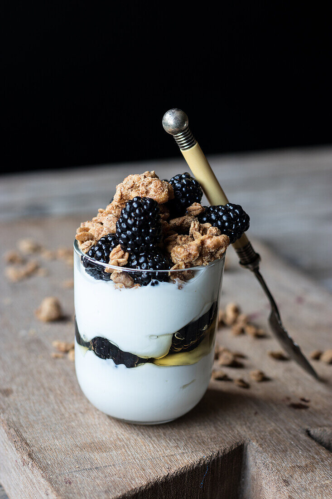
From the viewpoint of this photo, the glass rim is 37.1 cm away.
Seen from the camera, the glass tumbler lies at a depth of 38.5 cm.
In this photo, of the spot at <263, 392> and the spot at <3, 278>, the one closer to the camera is the spot at <263, 392>.
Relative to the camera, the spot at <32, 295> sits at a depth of 55.5 cm.
